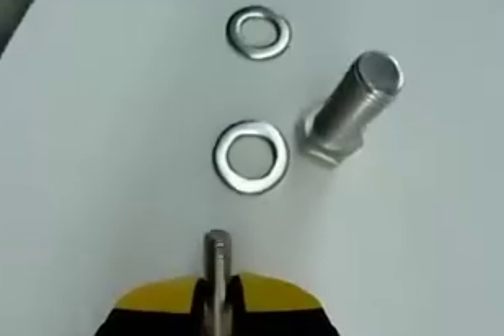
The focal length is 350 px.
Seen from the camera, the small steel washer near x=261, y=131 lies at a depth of 169 millimeters.
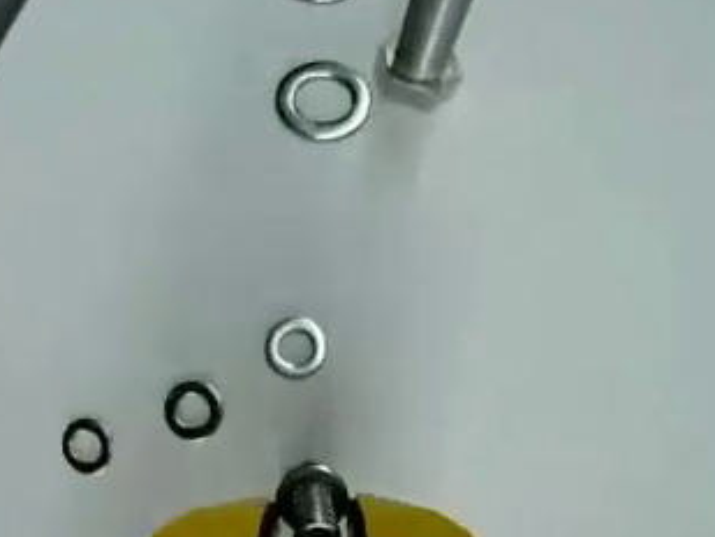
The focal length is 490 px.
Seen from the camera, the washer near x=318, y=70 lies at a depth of 179 millimeters.
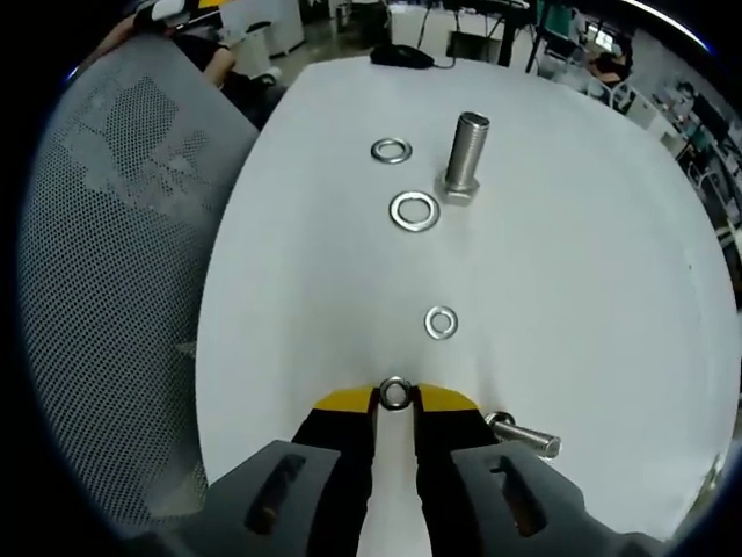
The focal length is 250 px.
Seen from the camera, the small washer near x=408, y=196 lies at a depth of 175 millimeters.
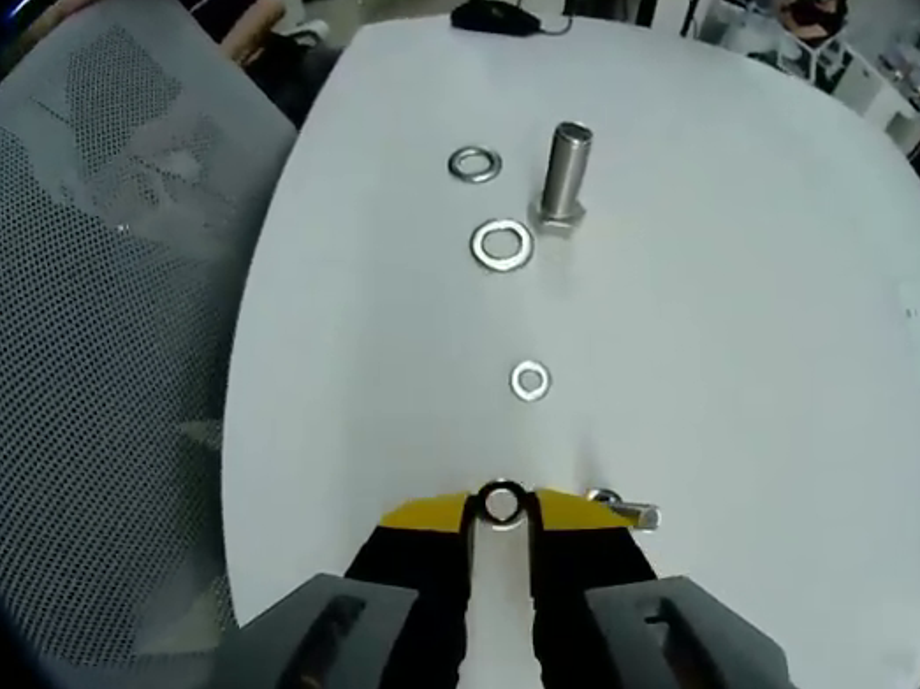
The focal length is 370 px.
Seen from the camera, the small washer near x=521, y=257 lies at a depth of 207 millimeters.
